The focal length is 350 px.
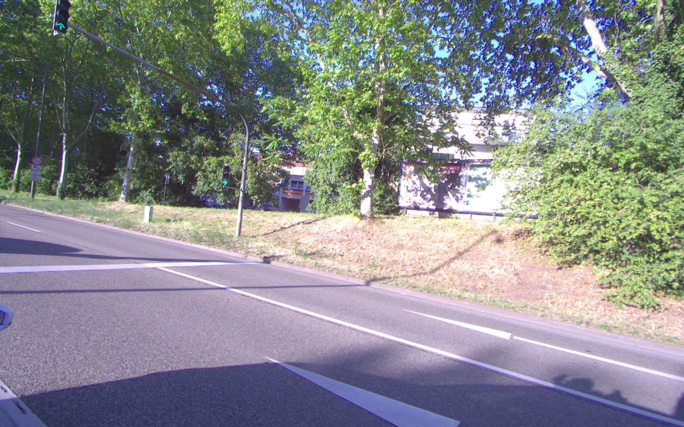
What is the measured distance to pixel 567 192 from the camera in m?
9.54

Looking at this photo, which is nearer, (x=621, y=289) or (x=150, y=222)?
(x=621, y=289)

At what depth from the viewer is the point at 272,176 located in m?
29.4

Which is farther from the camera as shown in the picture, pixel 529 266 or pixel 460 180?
pixel 460 180

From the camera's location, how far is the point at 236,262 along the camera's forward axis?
10627mm

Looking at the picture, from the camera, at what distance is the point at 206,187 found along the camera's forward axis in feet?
86.7

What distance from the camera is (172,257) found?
1004 cm

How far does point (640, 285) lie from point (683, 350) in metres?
2.52

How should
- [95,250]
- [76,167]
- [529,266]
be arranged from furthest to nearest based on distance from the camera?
[76,167] → [529,266] → [95,250]

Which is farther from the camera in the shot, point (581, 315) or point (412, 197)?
point (412, 197)

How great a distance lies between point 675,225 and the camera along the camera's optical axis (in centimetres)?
794

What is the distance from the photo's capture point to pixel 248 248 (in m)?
12.4

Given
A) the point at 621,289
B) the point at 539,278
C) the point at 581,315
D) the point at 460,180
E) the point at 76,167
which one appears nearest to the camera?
the point at 581,315

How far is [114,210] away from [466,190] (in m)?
20.6

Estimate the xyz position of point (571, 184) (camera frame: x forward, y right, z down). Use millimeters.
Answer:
(10134, 6586, -1082)

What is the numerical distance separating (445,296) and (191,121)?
32665mm

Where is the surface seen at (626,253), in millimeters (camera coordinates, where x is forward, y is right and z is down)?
(8864, 7120, 744)

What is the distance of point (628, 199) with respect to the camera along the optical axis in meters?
8.28

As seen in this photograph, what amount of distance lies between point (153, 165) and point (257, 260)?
24097mm

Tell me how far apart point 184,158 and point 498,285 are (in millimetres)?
23884

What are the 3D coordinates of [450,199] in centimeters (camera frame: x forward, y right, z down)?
(1988, 607, -128)

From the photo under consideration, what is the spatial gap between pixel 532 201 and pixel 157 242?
43.5 feet

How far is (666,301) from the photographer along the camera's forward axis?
8.72 metres
